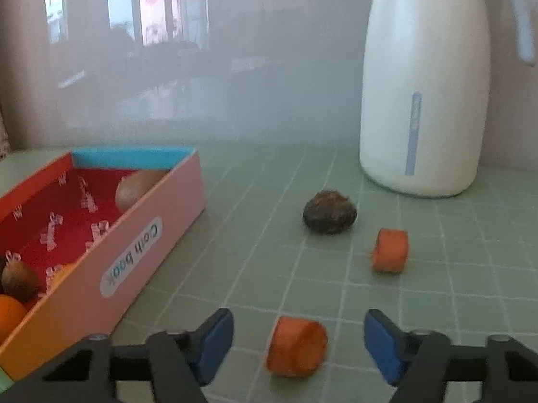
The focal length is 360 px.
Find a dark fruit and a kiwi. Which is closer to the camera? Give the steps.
Dark fruit: at (327, 214), depth: about 27.9 cm
Kiwi: at (20, 284), depth: about 20.5 cm
Comparison: 20.5 < 27.9
Answer: kiwi
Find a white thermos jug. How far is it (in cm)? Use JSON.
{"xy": [426, 58], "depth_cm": 27.0}
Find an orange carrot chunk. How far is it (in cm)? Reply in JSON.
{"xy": [298, 345], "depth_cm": 16.7}
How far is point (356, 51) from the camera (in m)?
0.394
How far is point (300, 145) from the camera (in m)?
0.466
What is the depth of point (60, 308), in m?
0.153
